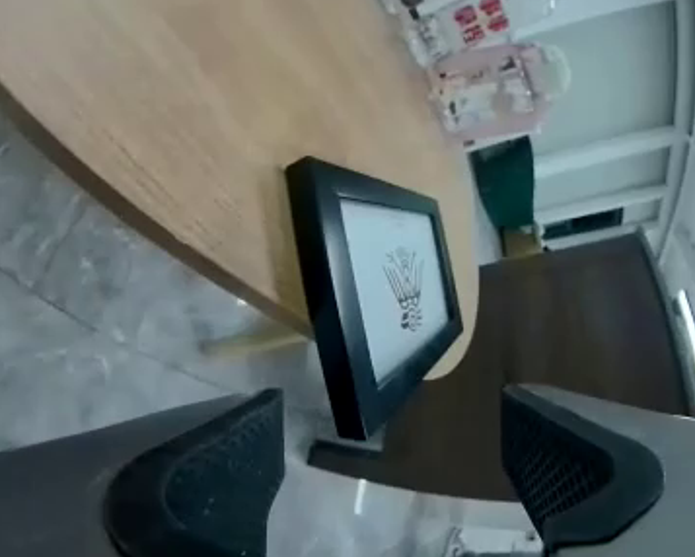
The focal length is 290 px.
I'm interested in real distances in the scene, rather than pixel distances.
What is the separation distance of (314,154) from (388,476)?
60.4 cm

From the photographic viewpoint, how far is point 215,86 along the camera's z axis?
0.313 feet

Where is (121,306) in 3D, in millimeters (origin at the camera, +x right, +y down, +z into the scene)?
(-389, 55, 458)

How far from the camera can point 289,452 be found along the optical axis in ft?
2.082

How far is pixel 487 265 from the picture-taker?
0.608 m

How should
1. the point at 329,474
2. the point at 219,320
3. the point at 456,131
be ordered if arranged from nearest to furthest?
1. the point at 456,131
2. the point at 219,320
3. the point at 329,474

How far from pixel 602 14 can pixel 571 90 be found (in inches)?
34.99

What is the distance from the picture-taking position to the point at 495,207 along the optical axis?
302.9 cm

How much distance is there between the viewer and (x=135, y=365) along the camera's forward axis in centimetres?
45.5

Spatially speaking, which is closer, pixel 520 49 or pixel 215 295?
pixel 520 49

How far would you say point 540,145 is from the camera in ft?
9.429

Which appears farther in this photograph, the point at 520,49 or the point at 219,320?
the point at 219,320

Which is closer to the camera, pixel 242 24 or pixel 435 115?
pixel 242 24

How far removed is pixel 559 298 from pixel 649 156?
425.1 centimetres

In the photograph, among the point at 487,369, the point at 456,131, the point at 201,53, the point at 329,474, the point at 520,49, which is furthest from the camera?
the point at 329,474

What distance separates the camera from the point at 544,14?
219 mm

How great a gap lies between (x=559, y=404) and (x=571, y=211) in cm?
467.7

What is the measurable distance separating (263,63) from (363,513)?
3.514 ft

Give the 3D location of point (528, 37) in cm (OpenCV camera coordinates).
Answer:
(163.4, -224.6, 188.7)

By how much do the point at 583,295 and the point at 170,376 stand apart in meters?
0.769

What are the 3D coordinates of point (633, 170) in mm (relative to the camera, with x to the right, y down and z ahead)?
(3781, -1374, 2656)

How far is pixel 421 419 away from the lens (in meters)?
0.546

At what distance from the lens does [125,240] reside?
0.474 metres
